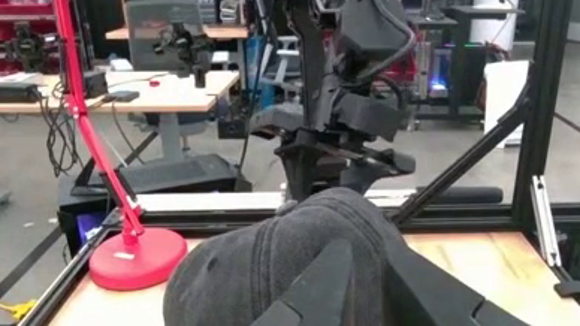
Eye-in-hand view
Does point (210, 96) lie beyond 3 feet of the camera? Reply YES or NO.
YES

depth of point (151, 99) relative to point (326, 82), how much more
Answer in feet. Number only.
5.1

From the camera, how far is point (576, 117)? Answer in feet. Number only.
13.0

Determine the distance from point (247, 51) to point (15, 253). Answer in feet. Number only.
7.3

